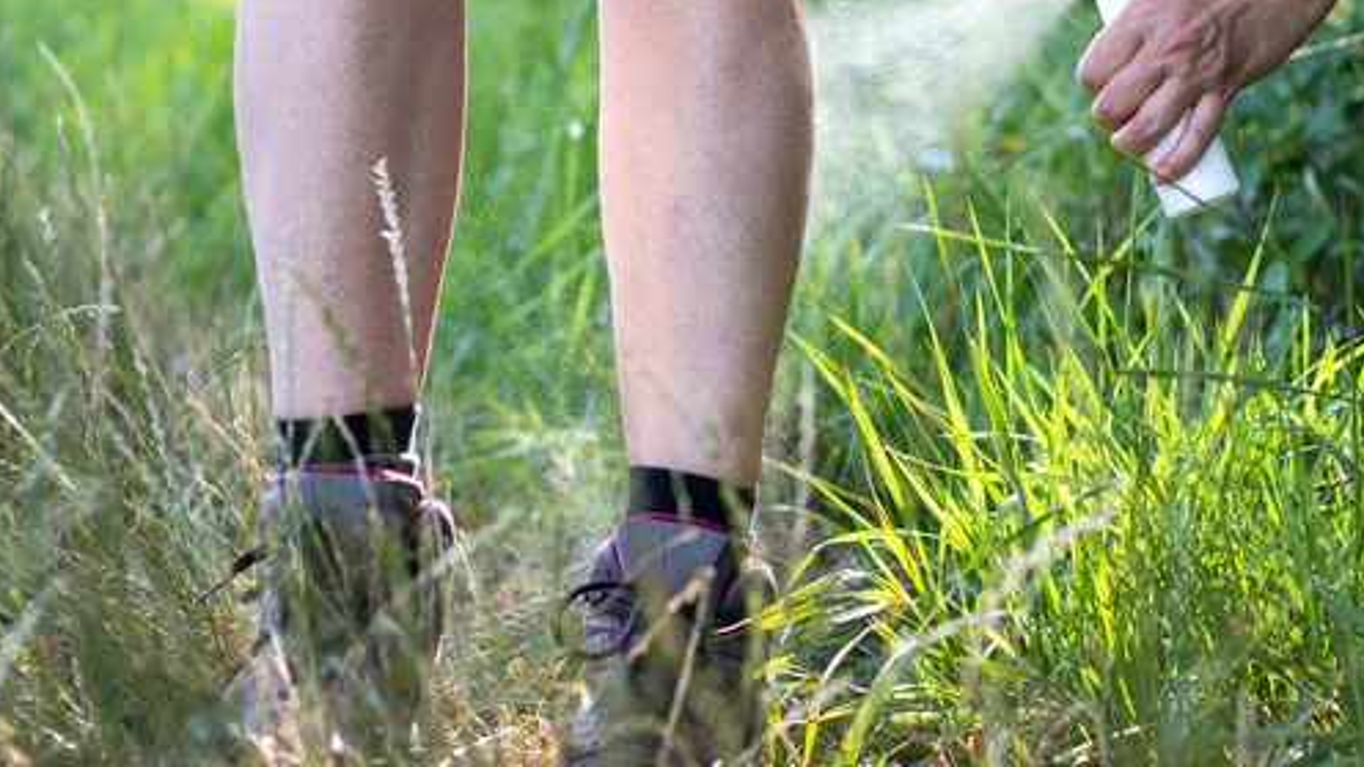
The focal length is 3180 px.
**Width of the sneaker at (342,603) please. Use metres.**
Around 0.11 m.

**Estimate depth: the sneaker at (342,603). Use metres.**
Around 1.57 m.

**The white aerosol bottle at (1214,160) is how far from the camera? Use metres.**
Around 1.77 m.

